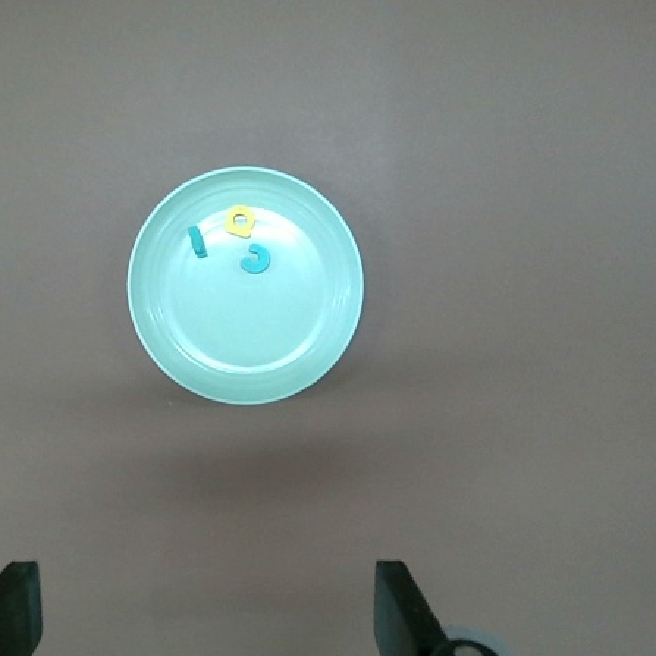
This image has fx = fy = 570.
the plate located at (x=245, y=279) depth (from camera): 19.5 inches
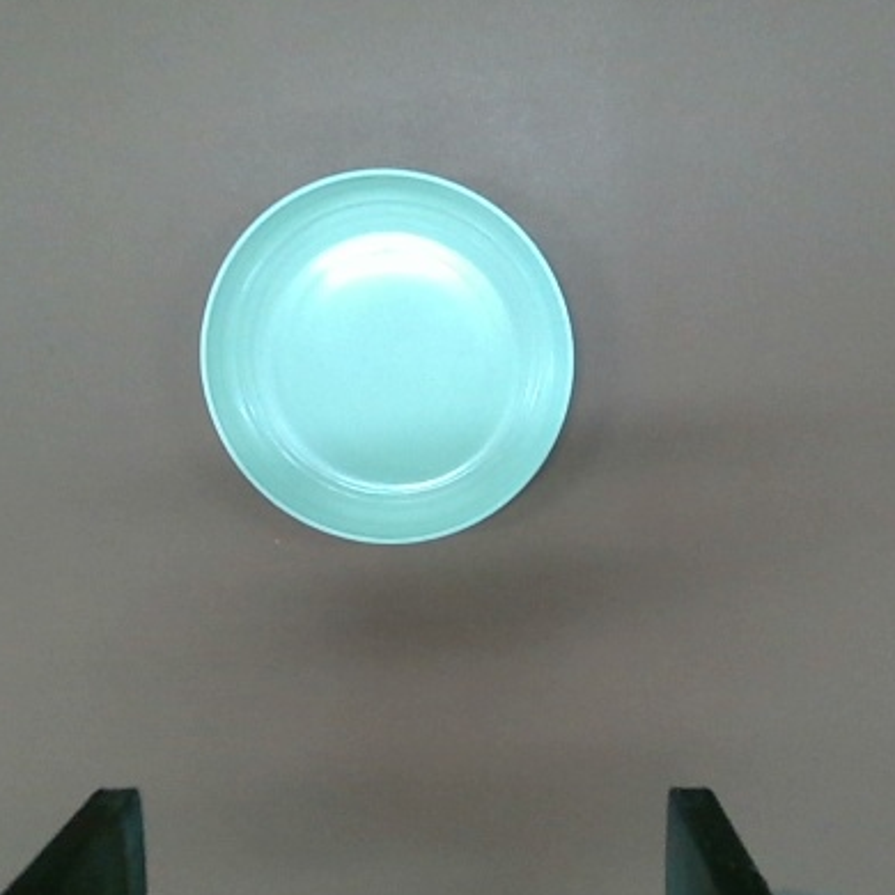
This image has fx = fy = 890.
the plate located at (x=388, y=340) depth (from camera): 19.2 inches
